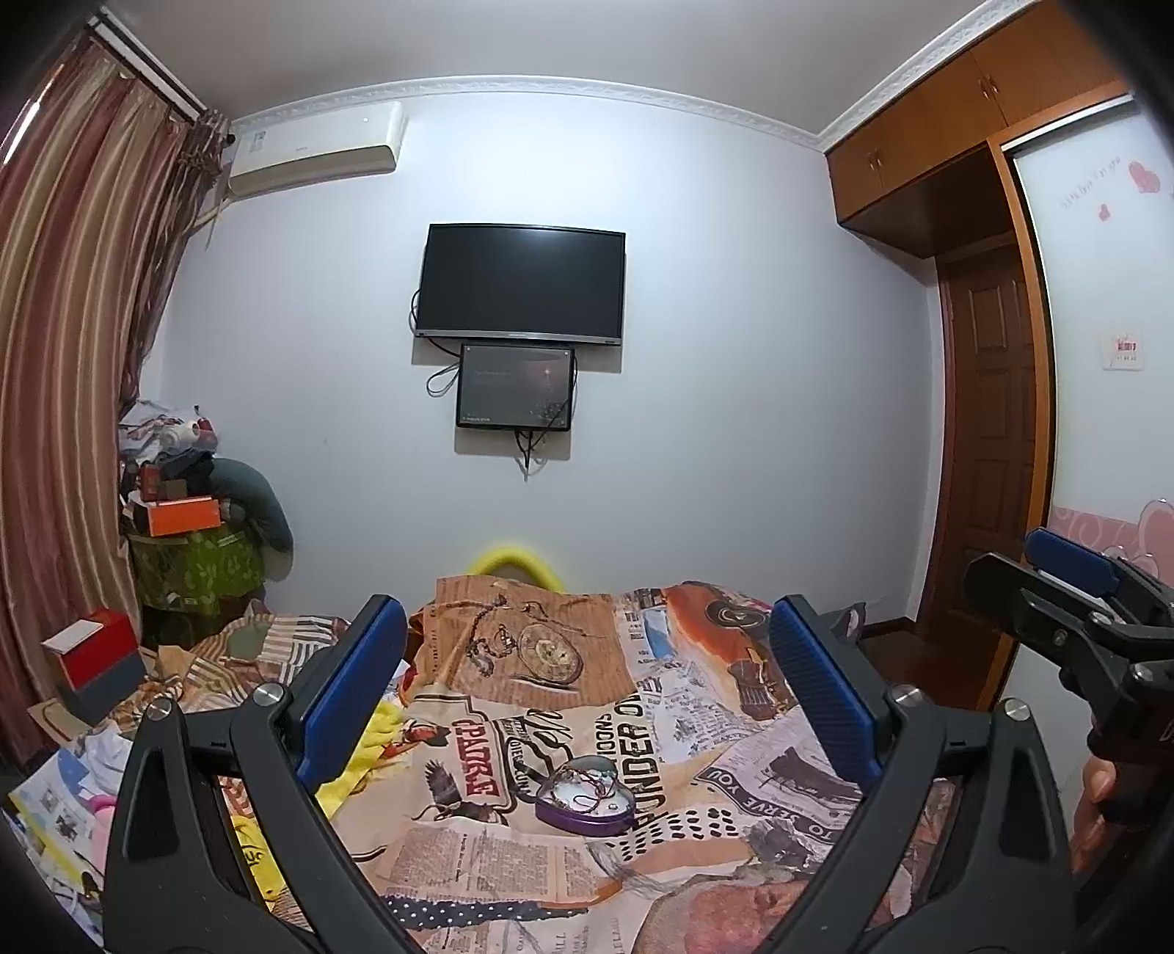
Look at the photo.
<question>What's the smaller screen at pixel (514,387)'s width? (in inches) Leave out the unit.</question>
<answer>15.5</answer>
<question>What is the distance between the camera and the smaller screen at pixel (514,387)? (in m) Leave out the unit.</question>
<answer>1.517</answer>
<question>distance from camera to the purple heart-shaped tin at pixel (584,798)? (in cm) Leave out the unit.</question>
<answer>38.3</answer>
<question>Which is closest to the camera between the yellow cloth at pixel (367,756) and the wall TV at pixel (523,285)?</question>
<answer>yellow cloth</answer>
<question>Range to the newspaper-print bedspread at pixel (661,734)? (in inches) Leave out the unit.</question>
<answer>20.2</answer>
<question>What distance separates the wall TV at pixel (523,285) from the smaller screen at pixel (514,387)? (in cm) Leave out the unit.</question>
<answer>37.4</answer>
